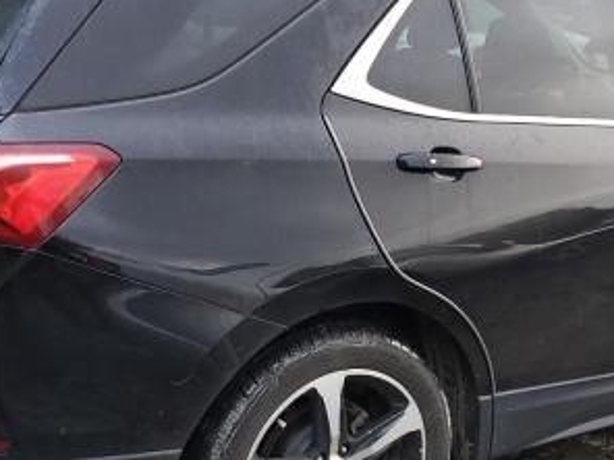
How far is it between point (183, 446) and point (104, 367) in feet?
0.93

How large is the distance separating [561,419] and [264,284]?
3.77 ft

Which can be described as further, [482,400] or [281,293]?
[482,400]

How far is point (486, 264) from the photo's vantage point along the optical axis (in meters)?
2.75

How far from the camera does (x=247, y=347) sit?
2419mm

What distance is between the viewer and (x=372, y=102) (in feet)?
8.66

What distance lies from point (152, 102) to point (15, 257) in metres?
0.45

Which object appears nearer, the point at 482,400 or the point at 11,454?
the point at 11,454

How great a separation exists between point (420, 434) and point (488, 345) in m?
0.30

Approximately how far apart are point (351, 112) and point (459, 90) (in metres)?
0.36

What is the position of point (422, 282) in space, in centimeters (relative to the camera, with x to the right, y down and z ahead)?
(29, 13, 264)

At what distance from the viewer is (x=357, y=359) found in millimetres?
2613

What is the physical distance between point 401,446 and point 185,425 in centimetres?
67

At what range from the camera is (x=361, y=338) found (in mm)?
2624

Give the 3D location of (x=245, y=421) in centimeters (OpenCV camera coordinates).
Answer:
(-14, 45, 248)

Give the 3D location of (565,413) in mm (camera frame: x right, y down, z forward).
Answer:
(757, 539, 3054)

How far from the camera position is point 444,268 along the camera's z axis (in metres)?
2.67

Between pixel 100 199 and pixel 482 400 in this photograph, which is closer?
pixel 100 199

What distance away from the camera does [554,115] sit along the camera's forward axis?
2956 millimetres

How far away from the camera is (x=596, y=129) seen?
9.89 ft

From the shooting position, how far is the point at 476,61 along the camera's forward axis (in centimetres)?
285
